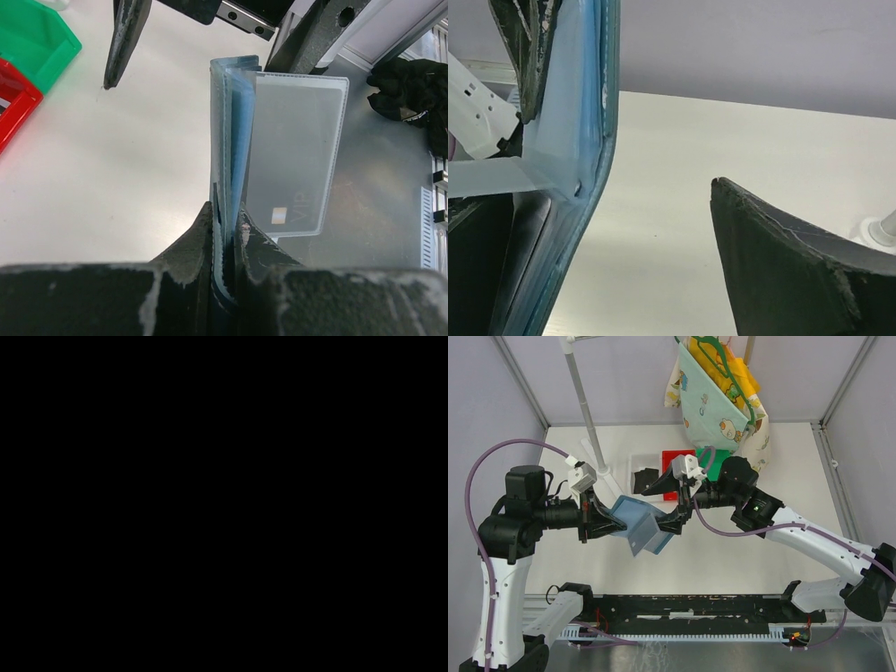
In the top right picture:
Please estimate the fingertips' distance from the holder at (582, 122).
I estimate 1.5 in.
